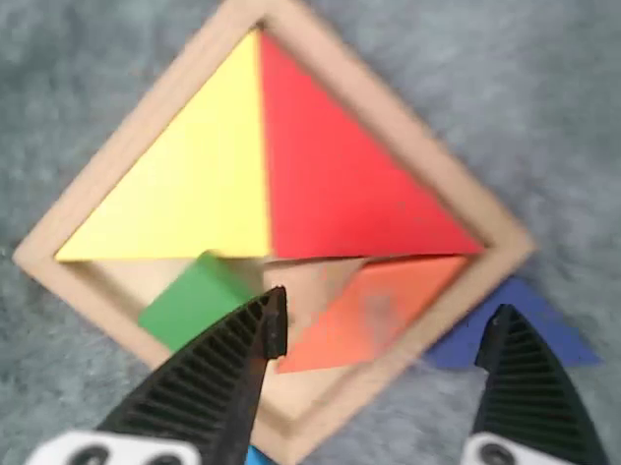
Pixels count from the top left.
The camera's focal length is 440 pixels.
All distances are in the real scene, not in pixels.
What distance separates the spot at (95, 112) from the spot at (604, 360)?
0.201 m

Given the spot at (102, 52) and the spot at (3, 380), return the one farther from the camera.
the spot at (3, 380)

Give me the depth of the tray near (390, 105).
0.134 m

